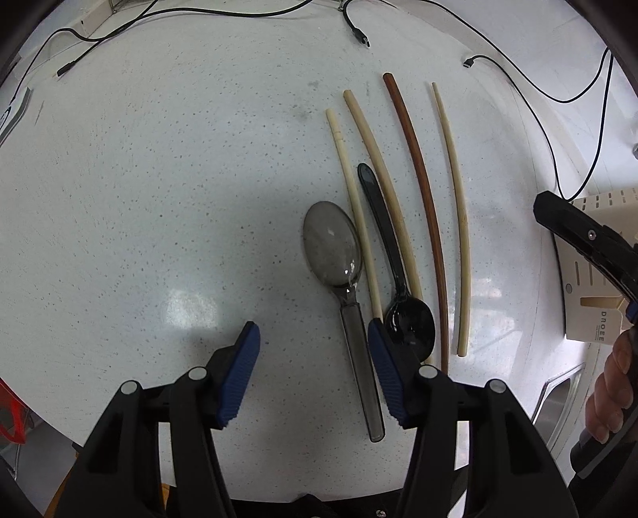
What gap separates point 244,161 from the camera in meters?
0.132

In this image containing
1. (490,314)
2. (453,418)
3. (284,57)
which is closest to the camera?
(453,418)

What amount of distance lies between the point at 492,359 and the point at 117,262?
0.970ft

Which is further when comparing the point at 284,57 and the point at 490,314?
the point at 490,314

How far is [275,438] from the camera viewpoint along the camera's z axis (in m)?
0.131

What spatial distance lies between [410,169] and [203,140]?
142 mm

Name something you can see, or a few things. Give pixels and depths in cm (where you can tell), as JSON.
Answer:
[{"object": "black spoon", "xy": [411, 323], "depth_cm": 13.8}, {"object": "grey see-through spoon", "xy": [331, 251]}]

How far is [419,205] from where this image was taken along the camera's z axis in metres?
0.158

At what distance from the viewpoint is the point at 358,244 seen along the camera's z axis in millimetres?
142

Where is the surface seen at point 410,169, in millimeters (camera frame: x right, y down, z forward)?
(68, -70, 158)

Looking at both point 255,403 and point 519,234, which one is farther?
point 519,234

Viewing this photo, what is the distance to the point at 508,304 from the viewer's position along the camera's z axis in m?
0.171

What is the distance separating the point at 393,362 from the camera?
0.277 feet

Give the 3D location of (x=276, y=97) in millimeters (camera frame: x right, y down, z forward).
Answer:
(-26, -116, 137)

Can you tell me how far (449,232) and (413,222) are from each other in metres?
0.035

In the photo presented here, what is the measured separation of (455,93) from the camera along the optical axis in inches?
6.70

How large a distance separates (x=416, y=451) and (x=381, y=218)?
0.127 meters

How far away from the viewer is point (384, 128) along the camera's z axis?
15.5cm
